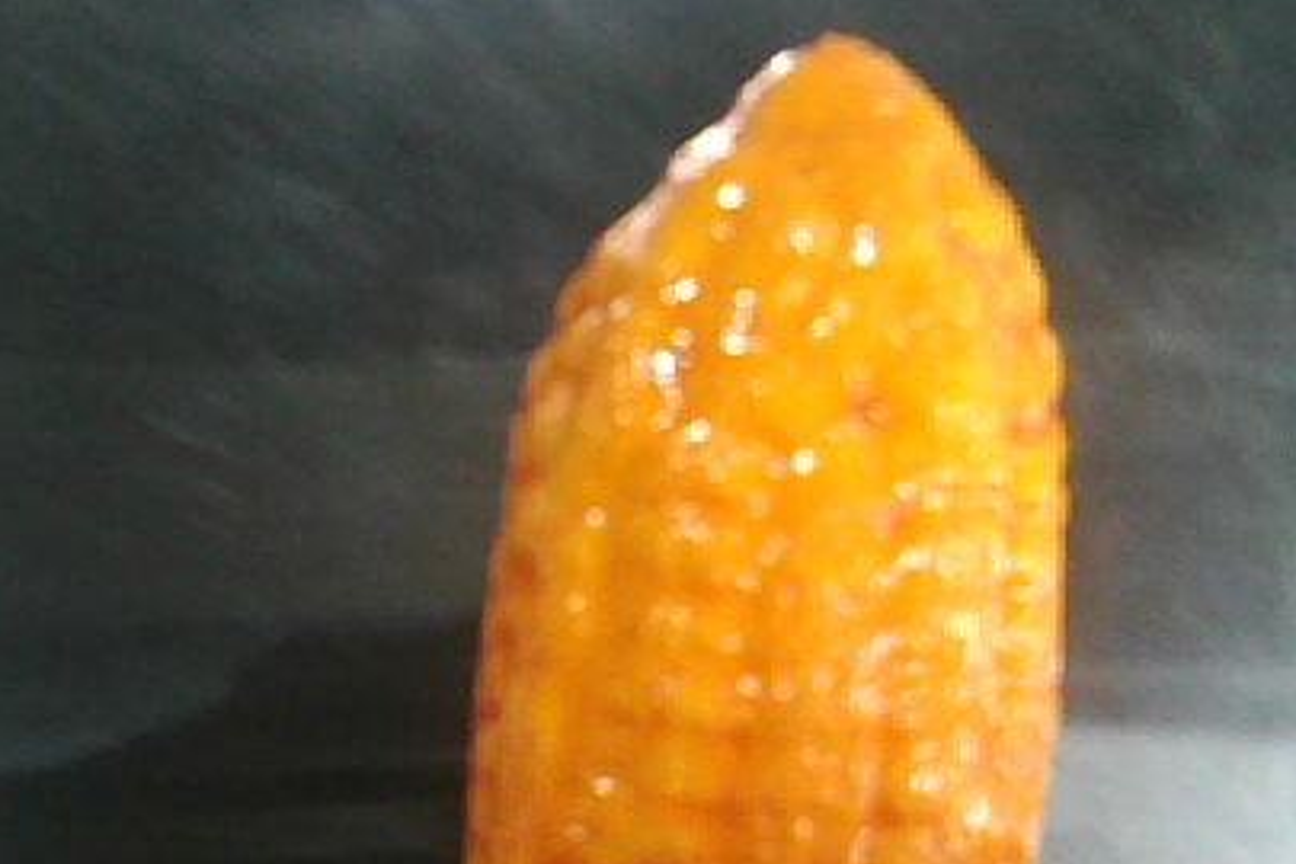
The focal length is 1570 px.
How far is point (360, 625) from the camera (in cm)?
14.4
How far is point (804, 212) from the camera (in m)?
0.090
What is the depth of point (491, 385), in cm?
14.1
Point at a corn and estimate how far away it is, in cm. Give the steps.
Location: (772, 654)
Edge pixels: (478, 711), (1050, 741)
Apparent size = sqrt((1050 - 478)**2 + (741 - 711)**2) = 573 px
Real size ~ 3.5 cm
Depth = focal length * real size / apparent size = 1570 * 3.5 / 573 = 9.6 cm
